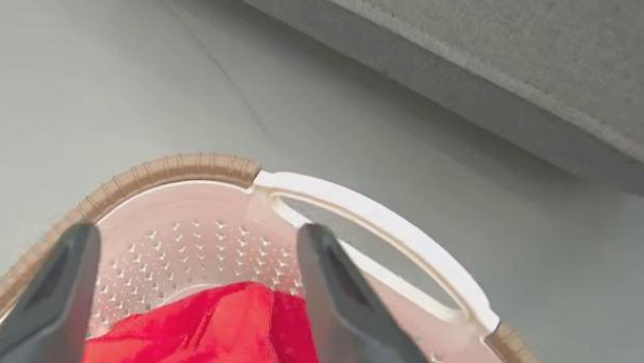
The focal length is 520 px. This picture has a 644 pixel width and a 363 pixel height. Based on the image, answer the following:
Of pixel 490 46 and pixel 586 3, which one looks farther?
pixel 490 46

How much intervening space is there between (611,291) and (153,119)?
0.367 metres

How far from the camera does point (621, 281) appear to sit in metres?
0.406

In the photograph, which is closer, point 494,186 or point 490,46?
point 490,46

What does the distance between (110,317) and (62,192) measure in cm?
14.8

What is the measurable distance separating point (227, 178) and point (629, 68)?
7.58 inches

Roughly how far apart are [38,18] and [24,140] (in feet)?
0.438

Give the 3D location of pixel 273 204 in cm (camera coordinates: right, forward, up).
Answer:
(-2.2, 23.5, -1.1)

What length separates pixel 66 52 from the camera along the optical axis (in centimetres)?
43.4

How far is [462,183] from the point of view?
0.424 meters

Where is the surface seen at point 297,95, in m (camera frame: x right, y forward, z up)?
(-0.021, 0.444, 0.073)

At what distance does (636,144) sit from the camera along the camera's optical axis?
0.299 meters

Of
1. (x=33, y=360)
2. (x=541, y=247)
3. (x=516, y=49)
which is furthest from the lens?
(x=541, y=247)

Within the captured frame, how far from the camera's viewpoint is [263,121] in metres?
0.430

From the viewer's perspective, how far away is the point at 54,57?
43.0 cm

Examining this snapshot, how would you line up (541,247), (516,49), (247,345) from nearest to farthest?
(247,345), (516,49), (541,247)

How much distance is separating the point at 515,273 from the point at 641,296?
0.287ft

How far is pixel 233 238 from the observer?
27.3 centimetres

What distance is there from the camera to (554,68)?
0.288 m

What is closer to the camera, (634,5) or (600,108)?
(634,5)

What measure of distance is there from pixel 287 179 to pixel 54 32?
1.140 ft

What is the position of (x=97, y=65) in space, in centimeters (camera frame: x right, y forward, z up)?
(-19.9, 43.3, 10.5)

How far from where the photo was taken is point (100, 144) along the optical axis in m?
0.400
